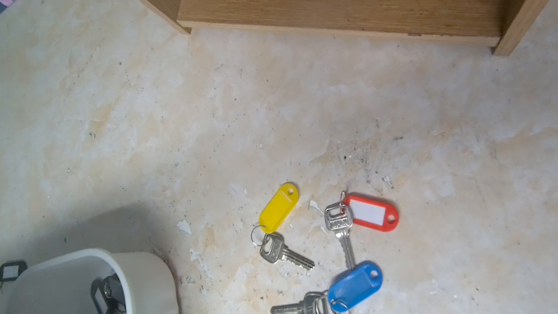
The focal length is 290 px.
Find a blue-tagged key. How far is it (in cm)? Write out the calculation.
Location: (360, 284)
Opposite edges: (330, 307), (379, 268)
Span in pixels = √((379 − 330)² + (307 − 268)²) = 63 px
Actual span ≈ 5.0 cm
Distance = focal length × actual span ÷ span in pixels = 290 × 5.0 ÷ 63 = 23.0 cm
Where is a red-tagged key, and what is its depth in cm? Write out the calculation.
Location: (374, 214)
Opposite edges: (350, 208), (398, 220)
Span in pixels = √((398 − 350)² + (220 − 208)²) = 49 px
Actual span ≈ 3.9 cm
Distance = focal length × actual span ÷ span in pixels = 290 × 3.9 ÷ 49 = 23.1 cm
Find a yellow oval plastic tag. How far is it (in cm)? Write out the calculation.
Location: (282, 203)
Opposite edges: (263, 229), (295, 185)
Span in pixels = √((295 − 263)² + (229 − 185)²) = 54 px
Actual span ≈ 4.9 cm
Distance = focal length × actual span ÷ span in pixels = 290 × 4.9 ÷ 54 = 26.3 cm
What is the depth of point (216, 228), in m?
0.289
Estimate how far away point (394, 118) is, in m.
0.243
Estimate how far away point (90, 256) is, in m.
0.262
